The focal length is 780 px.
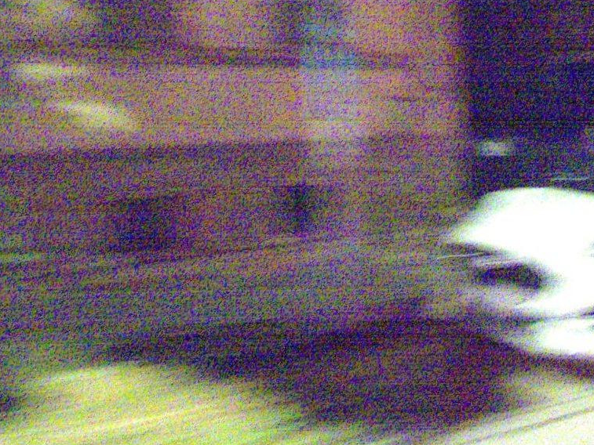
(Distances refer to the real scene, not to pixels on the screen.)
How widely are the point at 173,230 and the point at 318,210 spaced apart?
58.1 inches

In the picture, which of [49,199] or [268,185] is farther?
[268,185]

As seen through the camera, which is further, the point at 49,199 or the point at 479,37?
the point at 479,37

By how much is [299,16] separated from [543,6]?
8.95 m

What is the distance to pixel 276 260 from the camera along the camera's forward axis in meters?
7.76

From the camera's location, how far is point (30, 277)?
22.6 ft

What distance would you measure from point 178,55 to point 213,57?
0.31m

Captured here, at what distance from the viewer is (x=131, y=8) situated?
23.2ft

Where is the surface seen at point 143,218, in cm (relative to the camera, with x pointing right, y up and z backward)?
(-135, 5, -744)

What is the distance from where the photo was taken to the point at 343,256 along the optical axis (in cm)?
803

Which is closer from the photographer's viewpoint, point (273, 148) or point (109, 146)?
point (109, 146)

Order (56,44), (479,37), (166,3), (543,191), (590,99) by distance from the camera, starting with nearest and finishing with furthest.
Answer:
(543,191) < (56,44) < (166,3) < (590,99) < (479,37)

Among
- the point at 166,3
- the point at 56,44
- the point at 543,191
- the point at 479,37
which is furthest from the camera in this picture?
the point at 479,37

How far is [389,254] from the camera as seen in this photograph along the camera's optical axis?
8272 millimetres

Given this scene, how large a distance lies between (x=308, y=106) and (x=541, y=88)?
8945mm

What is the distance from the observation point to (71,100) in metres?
6.89

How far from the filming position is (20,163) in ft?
22.0

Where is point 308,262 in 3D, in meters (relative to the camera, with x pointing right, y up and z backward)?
(0.13, -0.37, -7.89)

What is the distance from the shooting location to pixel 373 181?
26.6 ft

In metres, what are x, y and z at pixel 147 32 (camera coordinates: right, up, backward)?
(-1.31, 1.63, -7.15)

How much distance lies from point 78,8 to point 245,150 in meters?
1.85

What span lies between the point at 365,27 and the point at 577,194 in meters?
3.51

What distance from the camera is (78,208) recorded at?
6.92m
